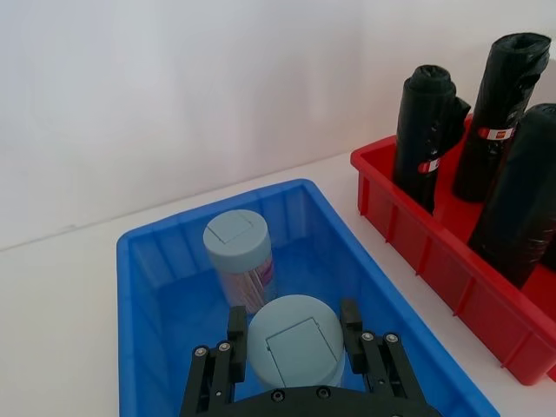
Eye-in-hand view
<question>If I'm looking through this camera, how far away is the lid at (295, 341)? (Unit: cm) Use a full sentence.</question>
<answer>In camera coordinates, the lid at (295, 341) has a depth of 16.8 centimeters.</answer>
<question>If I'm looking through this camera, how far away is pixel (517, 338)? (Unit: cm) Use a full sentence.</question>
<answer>In camera coordinates, pixel (517, 338) has a depth of 22.4 centimeters.</answer>
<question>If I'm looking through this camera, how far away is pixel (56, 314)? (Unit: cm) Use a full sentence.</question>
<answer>In camera coordinates, pixel (56, 314) has a depth of 31.4 centimeters.</answer>
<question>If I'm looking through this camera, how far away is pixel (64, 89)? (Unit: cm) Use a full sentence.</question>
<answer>In camera coordinates, pixel (64, 89) has a depth of 30.6 centimeters.</answer>
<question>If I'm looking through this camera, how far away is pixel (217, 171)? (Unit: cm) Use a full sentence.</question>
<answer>In camera coordinates, pixel (217, 171) has a depth of 41.6 centimeters.</answer>
